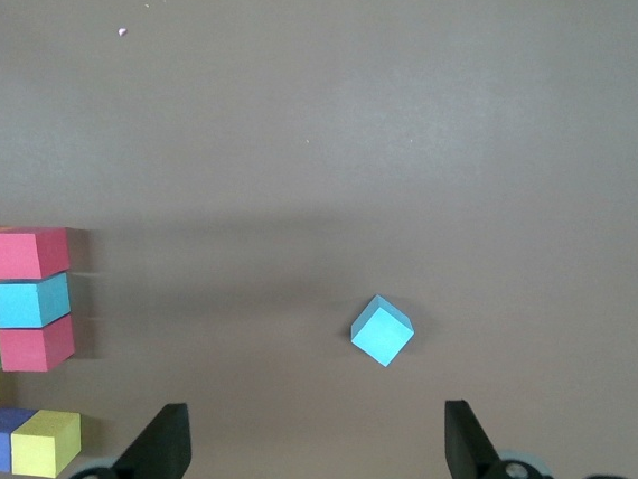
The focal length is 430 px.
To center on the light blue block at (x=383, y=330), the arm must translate right.
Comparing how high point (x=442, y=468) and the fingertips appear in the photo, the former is lower.
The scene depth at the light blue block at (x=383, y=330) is 56.0 cm.
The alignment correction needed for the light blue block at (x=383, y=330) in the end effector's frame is 6.1 cm to the right and 9.1 cm down.
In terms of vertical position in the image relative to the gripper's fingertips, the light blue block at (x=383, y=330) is further up.
